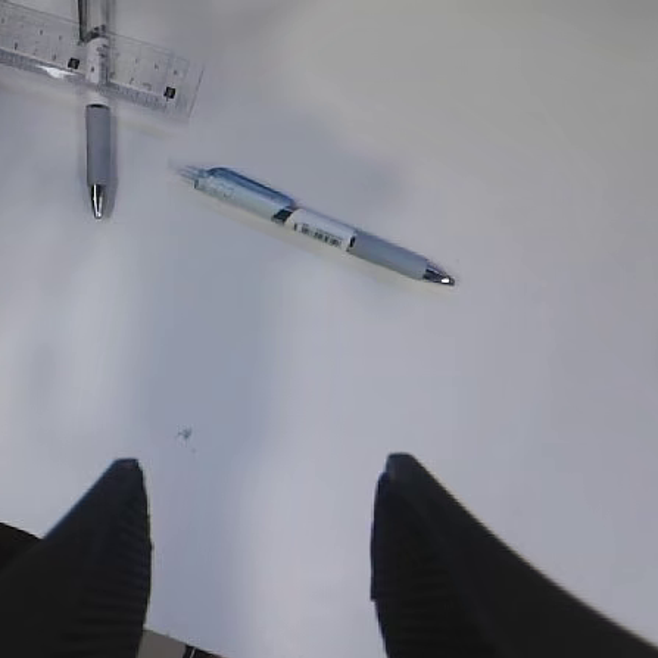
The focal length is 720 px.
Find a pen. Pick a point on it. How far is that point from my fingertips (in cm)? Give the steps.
Where the fingertips would meet: at (255, 477), depth ≈ 12.1 cm
Pen: at (221, 183), depth ≈ 35.9 cm
Ahead = object depth − fingertip depth = 35.9 − 12.1 = 23.8 cm
Right of the fingertips ≈ -1.9 cm
Down from the fingertips ≈ -9.6 cm
Distance = √(ahead² + right² + down²) = √(23.8² + (-1.9)² + (-9.6)²) = 25.7 cm
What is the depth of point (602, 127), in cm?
36.5
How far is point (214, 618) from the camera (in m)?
0.360
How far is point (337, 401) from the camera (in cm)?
36.2
